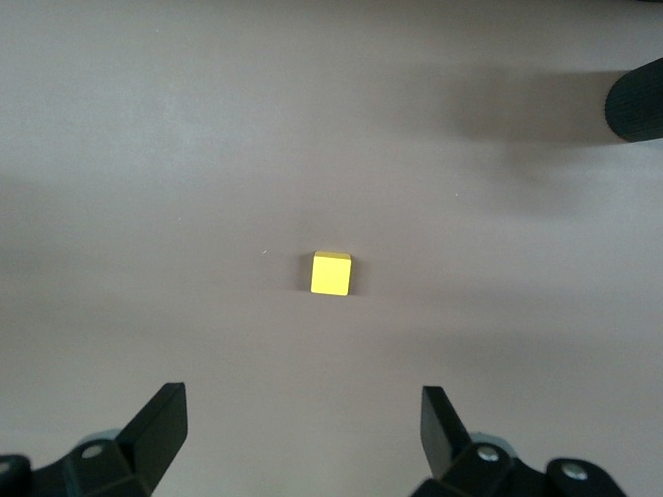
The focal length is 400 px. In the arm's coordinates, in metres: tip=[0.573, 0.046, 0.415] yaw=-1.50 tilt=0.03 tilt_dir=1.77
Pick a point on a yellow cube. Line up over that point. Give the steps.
Yellow cube: at (329, 279)
Where the gripper would land: (330, 261)
Gap right in the image ≈ -0.001 m
Gap up in the image ≈ -0.023 m
Image right, in the arm's axes = (cos(yaw), sin(yaw)) = (cos(-1.50), sin(-1.50)) = (0.071, -0.997)
Image up, in the arm's axes = (-sin(yaw), cos(yaw)) = (0.997, 0.071)
Move = gap right × image right + gap up × image up = -0.001 × (0.071, -0.997) + (-0.023) × (0.997, 0.071) = (-0.023, -0.001) m
Target = tip + move = (0.573, 0.046) + (-0.023, -0.001) = (0.550, 0.045) m
Length of the move = √((-0.023)² + (-0.001)²) = 0.023 m
Already lined up (within 0.02 m)? 0.023 ≥ 0.02, so no
